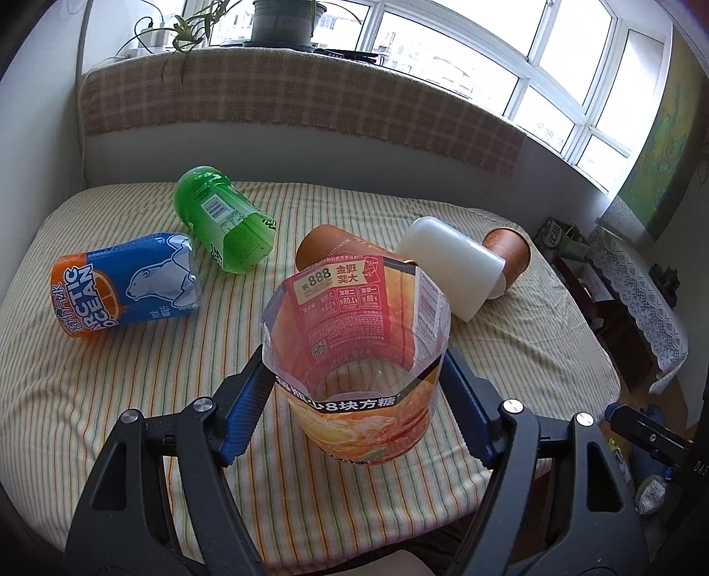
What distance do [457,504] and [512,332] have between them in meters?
0.201

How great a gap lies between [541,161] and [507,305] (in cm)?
50.0

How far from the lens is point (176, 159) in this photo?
1.196 feet

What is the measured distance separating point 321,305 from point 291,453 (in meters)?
0.100

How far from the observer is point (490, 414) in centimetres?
6.9

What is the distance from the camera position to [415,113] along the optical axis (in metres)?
0.415

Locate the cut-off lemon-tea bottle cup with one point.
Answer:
[361, 380]

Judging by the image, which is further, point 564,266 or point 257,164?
point 564,266

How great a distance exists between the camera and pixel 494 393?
0.079 metres

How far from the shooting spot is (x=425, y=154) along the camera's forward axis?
0.480 m

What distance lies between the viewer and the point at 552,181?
0.590 meters

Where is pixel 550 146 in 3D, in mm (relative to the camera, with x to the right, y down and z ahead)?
(1315, -904, 1338)

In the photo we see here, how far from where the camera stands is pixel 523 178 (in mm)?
565

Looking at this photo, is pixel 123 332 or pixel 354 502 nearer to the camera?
pixel 354 502

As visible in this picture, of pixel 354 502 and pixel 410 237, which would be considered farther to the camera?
pixel 410 237

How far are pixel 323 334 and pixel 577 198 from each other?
96.6 cm

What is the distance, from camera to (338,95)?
0.367 m

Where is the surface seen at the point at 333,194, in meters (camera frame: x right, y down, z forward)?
(-0.031, -0.121, 0.369)

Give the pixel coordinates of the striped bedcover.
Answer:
(134, 399)
